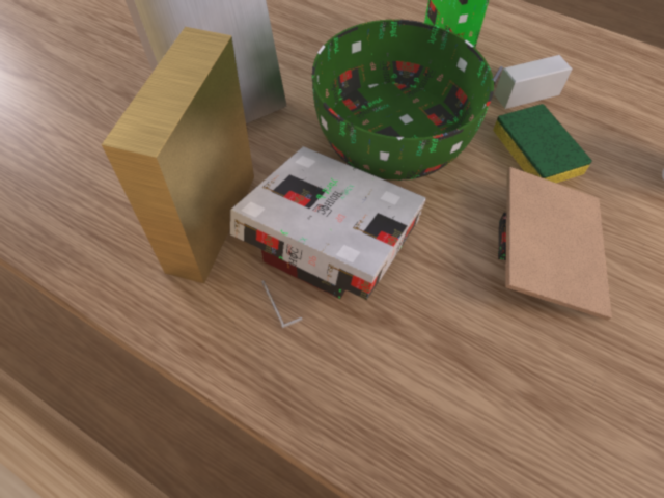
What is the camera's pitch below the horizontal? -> 57°.
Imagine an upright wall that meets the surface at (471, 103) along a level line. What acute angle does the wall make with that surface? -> 15°.
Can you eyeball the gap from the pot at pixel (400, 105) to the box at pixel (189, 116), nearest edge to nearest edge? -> 8.8 cm.
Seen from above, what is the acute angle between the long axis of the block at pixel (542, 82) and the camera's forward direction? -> 68°.
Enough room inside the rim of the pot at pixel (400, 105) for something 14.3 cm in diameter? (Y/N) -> Y.
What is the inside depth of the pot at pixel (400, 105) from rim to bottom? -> 8.4 cm.
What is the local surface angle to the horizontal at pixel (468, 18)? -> 90°.
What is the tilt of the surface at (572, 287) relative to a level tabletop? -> 15°.
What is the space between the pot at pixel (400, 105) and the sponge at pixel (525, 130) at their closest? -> 3.1 cm.
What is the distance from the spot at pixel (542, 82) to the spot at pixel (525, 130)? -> 8.6 cm.
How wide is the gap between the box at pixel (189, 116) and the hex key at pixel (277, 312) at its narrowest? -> 5.7 cm.
